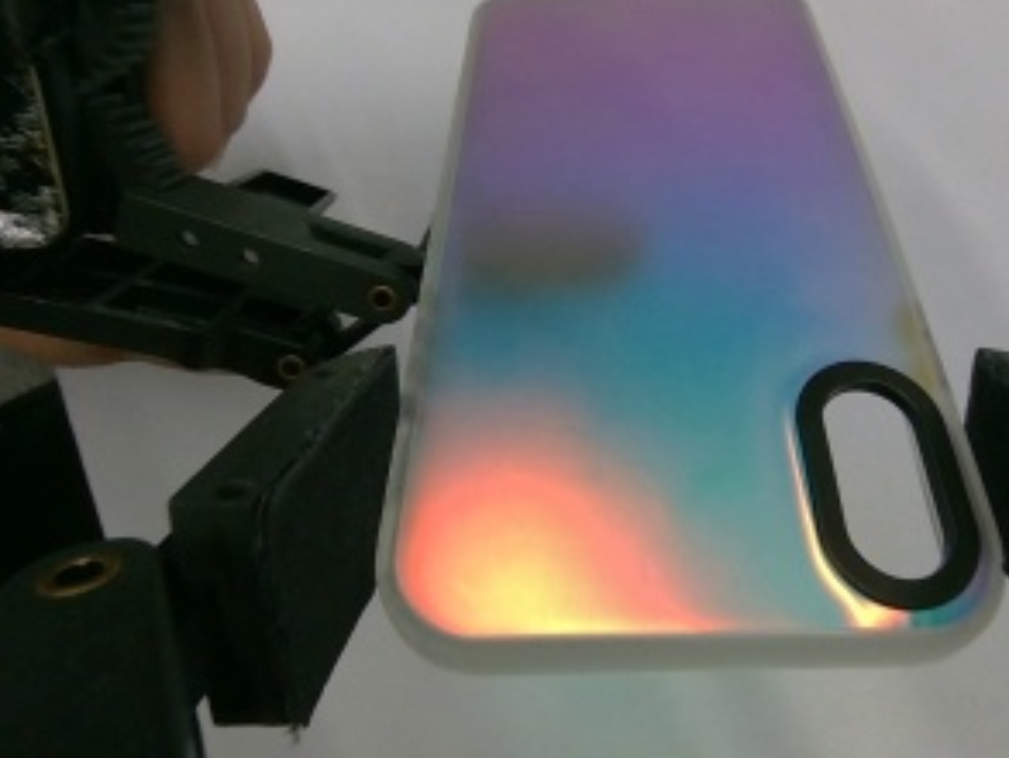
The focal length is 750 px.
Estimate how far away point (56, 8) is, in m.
0.114
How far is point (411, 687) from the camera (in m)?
0.204
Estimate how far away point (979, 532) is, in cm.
8.2
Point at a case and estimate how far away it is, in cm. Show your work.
Position in the image: (662, 277)
Edges: (416, 329), (926, 318)
Span in pixels = √((926 − 416)² + (329 − 318)²) = 510 px
True span ≈ 6.6 cm
Distance = focal length × true span ÷ span in pixels = 750 × 6.6 ÷ 510 = 9.7 cm
